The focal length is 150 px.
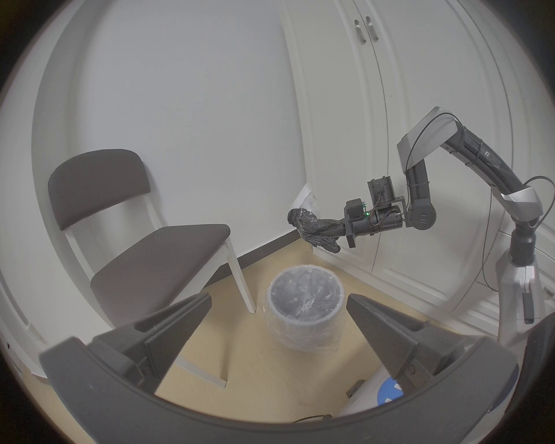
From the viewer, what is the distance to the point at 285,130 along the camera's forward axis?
32.50 inches

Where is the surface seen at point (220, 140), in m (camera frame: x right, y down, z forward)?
(-0.276, -0.401, 0.643)

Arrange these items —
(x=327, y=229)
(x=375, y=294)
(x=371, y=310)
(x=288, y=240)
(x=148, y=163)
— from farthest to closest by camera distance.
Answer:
(x=288, y=240)
(x=375, y=294)
(x=148, y=163)
(x=327, y=229)
(x=371, y=310)

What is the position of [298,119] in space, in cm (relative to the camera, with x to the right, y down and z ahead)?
(13.5, -67.3, 85.2)

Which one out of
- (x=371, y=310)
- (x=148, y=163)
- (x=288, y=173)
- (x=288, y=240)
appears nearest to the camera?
(x=371, y=310)

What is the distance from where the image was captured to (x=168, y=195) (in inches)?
22.89

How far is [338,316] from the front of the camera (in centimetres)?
36.1

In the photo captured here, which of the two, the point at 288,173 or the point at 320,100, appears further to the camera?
the point at 288,173

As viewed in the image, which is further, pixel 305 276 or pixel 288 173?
pixel 288 173

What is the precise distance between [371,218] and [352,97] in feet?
1.44

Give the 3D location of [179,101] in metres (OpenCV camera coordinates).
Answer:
(-0.434, -0.540, 0.473)

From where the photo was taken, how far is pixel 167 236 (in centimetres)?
43.3

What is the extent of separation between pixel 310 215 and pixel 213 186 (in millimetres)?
528

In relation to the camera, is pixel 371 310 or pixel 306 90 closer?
pixel 371 310

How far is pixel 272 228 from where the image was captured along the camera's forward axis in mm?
978

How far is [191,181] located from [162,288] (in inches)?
21.47

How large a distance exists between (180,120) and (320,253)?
40.18 inches

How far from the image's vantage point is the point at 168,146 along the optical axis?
20.43 inches

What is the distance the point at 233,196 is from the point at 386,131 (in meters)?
0.72

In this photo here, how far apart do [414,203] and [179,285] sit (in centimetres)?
49.5

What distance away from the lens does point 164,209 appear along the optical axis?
0.59 meters

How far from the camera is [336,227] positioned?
1.213 ft

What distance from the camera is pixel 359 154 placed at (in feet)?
1.55
